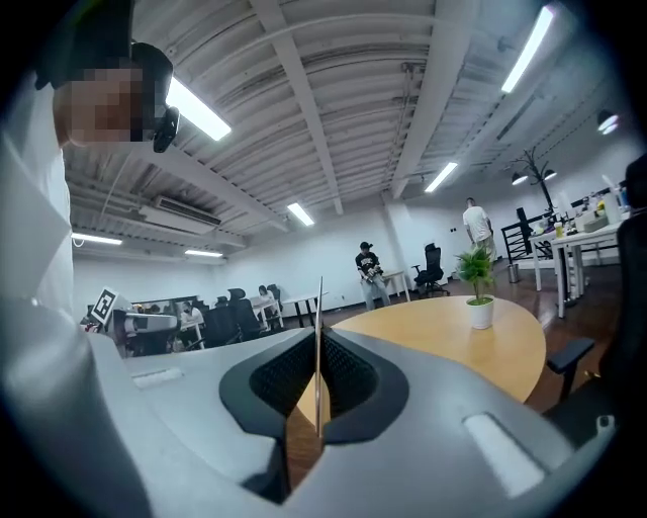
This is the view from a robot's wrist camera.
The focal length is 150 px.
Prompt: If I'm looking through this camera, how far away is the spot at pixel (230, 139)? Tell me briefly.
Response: Its depth is about 5.1 ft.

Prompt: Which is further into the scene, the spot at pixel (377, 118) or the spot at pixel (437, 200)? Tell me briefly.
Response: The spot at pixel (437, 200) lies farther out.

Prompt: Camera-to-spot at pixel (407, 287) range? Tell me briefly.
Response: Close to 12.7 ft.

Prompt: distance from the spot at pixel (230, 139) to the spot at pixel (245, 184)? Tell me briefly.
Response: I'd say 3.5 ft.

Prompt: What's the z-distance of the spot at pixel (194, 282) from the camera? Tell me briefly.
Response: The depth is 14.7 ft.

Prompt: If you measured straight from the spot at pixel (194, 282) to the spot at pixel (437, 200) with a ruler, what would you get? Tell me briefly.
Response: Straight line: 27.9 ft.

